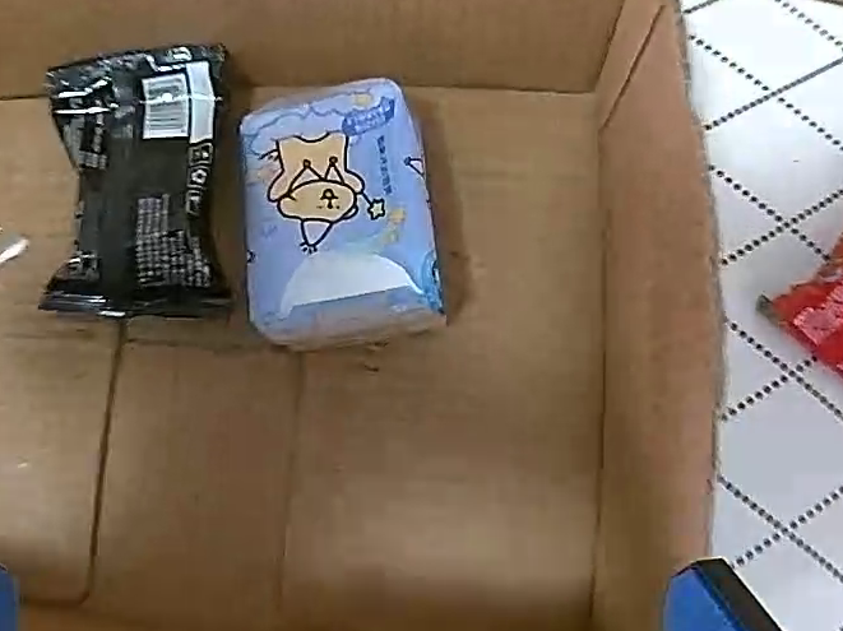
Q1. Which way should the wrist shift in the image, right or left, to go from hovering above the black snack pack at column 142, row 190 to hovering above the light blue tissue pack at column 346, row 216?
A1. right

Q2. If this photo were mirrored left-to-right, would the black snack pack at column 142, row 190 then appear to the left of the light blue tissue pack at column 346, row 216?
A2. no

